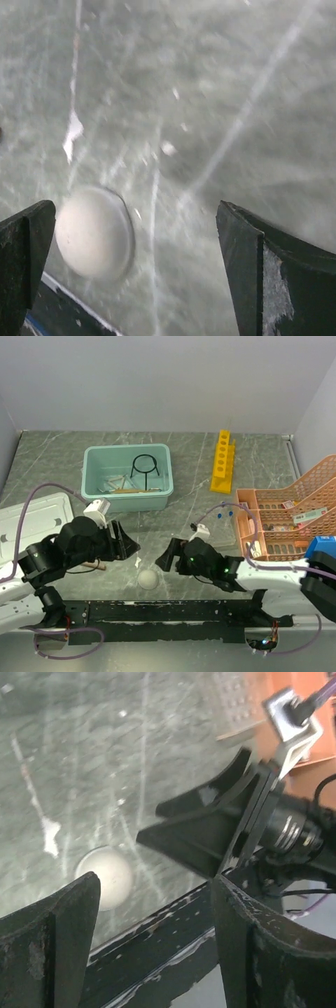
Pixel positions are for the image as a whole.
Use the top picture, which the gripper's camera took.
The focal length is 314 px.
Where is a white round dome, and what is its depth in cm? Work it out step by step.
Location: (94, 232)
Edges: (95, 185), (95, 279)
Span in the image = 279 - 185 = 94 px
True span ≈ 6.4 cm
Depth = focal length * true span / span in the image = 314 * 6.4 / 94 = 21.4 cm
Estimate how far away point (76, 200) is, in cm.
20.9
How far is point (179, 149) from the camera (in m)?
0.165
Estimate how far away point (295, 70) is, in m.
0.125
